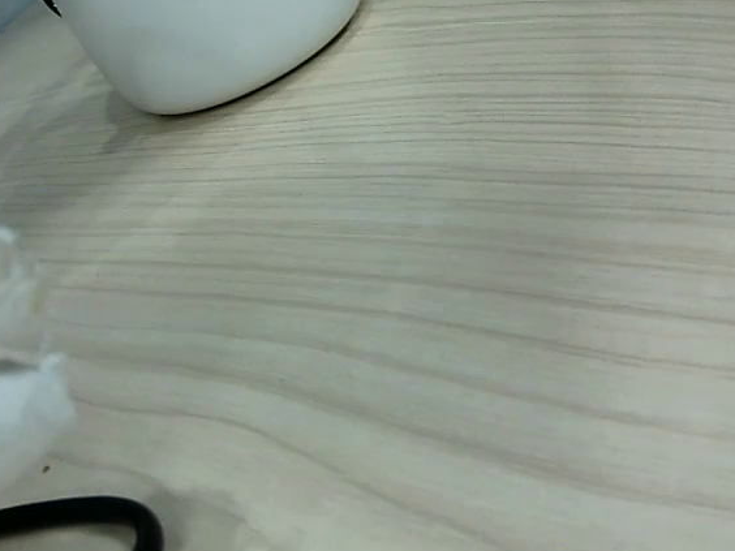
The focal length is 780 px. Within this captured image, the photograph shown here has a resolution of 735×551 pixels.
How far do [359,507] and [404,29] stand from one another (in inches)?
4.91

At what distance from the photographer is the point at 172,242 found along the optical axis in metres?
0.152

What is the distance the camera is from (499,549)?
3.25 inches

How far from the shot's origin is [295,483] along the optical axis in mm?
100

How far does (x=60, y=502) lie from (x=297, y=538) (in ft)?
0.142

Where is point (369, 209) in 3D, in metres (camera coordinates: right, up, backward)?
(0.000, 0.011, -0.135)

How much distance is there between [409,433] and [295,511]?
0.018 m

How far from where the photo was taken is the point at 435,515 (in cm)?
8.9

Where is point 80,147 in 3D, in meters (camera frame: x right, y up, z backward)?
(-0.084, 0.038, -0.209)

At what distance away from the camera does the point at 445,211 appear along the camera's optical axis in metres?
0.127

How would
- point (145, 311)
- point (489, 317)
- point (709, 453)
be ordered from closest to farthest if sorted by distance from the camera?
1. point (709, 453)
2. point (489, 317)
3. point (145, 311)

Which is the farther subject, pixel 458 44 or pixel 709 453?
pixel 458 44

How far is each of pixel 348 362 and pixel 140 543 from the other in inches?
1.60

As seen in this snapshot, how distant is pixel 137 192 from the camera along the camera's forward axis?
173 mm

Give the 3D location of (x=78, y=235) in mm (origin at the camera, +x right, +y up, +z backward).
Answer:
(-68, 10, -172)

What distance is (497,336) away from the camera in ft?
0.343

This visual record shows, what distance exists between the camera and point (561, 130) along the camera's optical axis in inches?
5.14

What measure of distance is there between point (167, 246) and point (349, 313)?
0.169 ft

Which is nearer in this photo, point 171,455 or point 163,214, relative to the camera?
point 171,455

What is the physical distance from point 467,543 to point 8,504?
8.3 centimetres

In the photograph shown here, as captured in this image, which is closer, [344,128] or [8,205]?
[344,128]

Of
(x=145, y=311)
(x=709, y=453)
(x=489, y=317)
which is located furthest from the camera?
(x=145, y=311)

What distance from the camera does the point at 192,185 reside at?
16.5 centimetres
